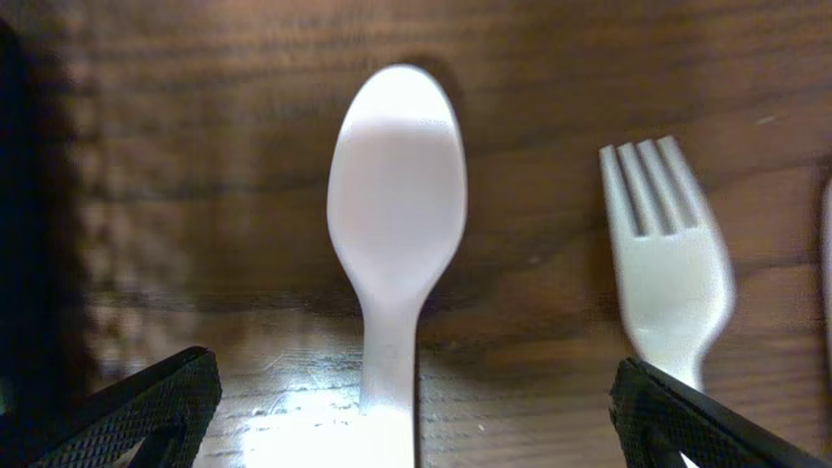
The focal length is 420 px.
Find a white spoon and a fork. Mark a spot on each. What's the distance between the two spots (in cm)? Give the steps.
White spoon: at (397, 176), depth ≈ 10.1 cm
Fork: at (674, 277), depth ≈ 10.0 cm
Difference in the image plane ≈ 7.0 cm
Depth difference = 10.1 - 10.0 = 0.1 cm
Distance = √(difference in the image plane² + depth difference²) = √(7.0² + 0.1²) = 7.0 cm
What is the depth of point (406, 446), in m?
0.113
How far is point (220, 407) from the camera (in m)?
0.112
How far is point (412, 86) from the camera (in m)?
0.099
